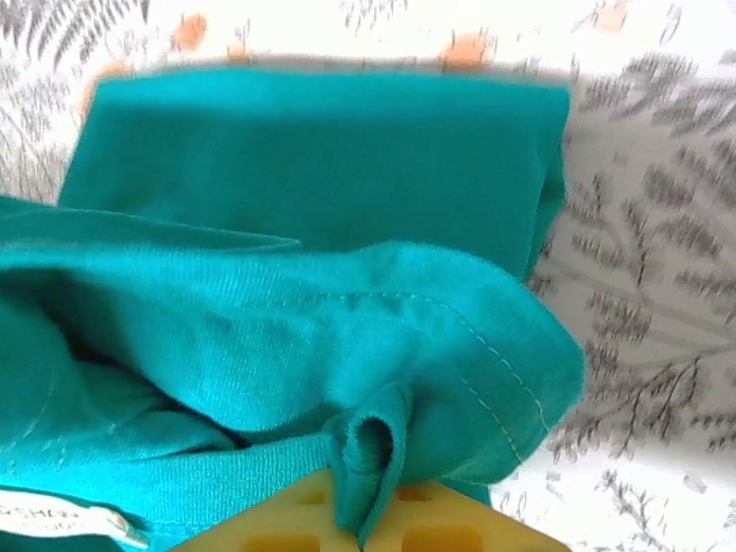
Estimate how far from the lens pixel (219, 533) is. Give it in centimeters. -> 6.8
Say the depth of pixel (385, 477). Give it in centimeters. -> 7.2
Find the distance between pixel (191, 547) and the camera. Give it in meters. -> 0.065
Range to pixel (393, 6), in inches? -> 8.4
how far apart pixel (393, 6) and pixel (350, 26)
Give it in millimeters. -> 19
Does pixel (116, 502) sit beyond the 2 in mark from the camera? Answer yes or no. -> yes
